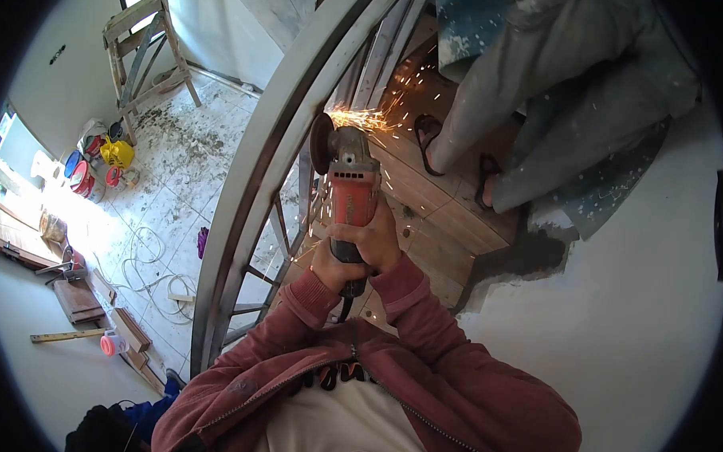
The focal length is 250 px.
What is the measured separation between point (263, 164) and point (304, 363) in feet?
0.720

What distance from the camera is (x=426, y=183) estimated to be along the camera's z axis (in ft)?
2.774

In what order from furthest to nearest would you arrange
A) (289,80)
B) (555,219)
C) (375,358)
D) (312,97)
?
(555,219), (312,97), (375,358), (289,80)

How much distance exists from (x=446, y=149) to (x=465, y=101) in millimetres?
162

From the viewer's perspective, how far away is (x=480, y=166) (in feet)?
2.918

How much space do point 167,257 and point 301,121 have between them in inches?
74.24

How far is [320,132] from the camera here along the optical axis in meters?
0.311

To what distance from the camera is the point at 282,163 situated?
0.335 m

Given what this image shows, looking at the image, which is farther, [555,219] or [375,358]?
[555,219]

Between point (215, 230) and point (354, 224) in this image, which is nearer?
point (215, 230)

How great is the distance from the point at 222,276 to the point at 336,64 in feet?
1.106

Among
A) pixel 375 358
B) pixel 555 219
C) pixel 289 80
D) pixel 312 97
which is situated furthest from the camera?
pixel 555 219

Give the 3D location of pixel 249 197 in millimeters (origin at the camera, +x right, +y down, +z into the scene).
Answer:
(-130, -34, 265)

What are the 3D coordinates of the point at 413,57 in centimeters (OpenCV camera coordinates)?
(21.1, -68.7, 81.2)

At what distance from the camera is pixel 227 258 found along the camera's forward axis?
29.1 cm

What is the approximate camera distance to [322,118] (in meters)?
0.317

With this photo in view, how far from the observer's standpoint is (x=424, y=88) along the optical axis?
950 mm

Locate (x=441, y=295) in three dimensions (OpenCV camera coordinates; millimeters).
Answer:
(335, 290, 962)

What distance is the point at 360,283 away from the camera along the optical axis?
0.351 meters

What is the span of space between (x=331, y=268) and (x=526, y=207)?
89.3cm

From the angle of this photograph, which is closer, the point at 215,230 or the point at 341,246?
the point at 215,230

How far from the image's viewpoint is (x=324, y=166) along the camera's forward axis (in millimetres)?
321

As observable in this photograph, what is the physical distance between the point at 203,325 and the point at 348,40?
49.7 centimetres
